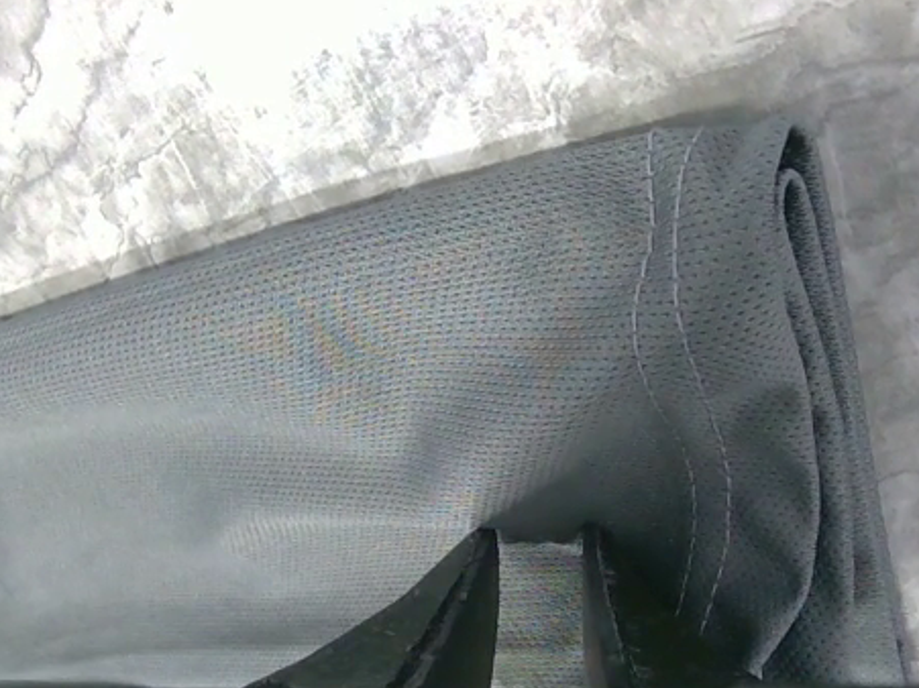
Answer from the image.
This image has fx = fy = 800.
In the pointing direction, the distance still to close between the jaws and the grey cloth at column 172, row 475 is 22 millimeters.
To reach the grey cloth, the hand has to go left.
